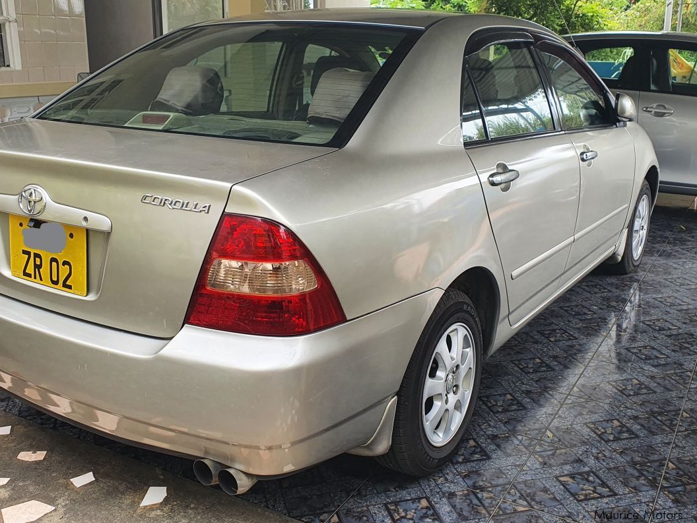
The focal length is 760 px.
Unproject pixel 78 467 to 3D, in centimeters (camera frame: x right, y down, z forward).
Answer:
(-92, 71, 262)

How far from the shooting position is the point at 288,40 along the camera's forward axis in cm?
282

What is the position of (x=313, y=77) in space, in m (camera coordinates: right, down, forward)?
(-0.12, -0.63, 2.60)

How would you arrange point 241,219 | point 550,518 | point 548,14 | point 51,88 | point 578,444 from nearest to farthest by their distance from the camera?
point 241,219 < point 550,518 < point 578,444 < point 51,88 < point 548,14

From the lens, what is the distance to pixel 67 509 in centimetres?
237

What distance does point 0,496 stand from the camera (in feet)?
7.97

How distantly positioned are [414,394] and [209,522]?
29.2 inches

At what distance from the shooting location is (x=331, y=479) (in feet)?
8.57

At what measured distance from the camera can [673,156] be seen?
21.5ft

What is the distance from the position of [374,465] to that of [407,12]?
1745mm

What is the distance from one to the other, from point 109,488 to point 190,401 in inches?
30.5

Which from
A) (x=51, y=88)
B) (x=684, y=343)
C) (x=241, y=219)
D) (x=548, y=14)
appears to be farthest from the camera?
(x=548, y=14)

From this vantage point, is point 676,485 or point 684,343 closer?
point 676,485

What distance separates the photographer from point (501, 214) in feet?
8.88

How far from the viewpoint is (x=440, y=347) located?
2.51 meters

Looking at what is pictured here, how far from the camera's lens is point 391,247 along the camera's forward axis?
213cm

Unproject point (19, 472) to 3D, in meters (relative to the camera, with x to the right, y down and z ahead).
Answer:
(-1.11, 0.71, 2.57)

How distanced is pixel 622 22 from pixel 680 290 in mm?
23853

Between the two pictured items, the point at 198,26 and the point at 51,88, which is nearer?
the point at 198,26

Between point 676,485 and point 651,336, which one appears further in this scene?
point 651,336

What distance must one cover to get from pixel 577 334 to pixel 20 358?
111 inches

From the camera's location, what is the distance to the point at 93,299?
6.78 feet

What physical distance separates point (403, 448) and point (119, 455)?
1.03 metres
